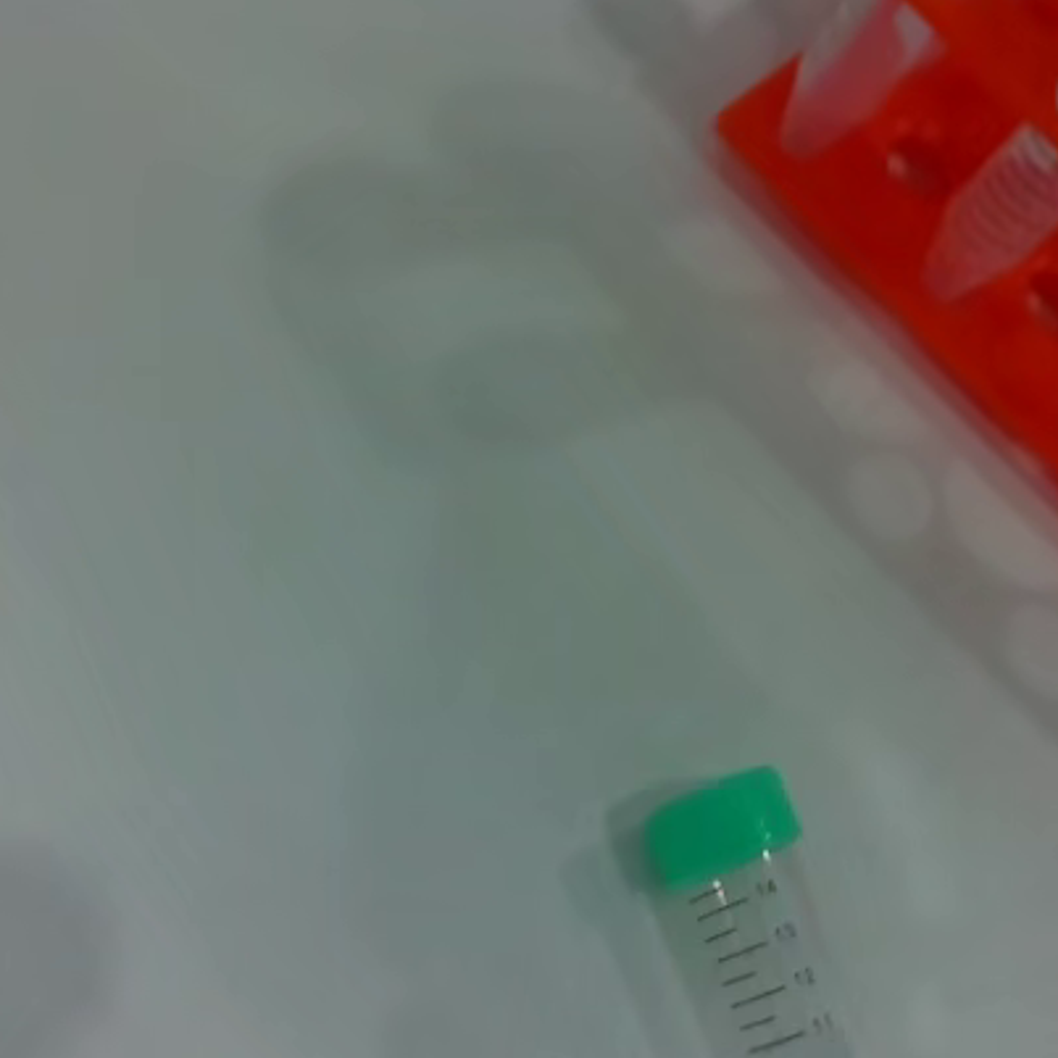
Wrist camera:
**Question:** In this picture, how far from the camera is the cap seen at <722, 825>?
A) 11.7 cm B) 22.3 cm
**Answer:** B

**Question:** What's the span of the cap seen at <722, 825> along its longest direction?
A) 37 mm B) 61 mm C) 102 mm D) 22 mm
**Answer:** D

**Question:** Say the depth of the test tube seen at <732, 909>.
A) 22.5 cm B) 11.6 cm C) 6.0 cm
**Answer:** A

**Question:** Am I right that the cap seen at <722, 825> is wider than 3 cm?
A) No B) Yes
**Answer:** A

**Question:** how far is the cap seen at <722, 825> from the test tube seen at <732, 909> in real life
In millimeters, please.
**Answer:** 12 mm

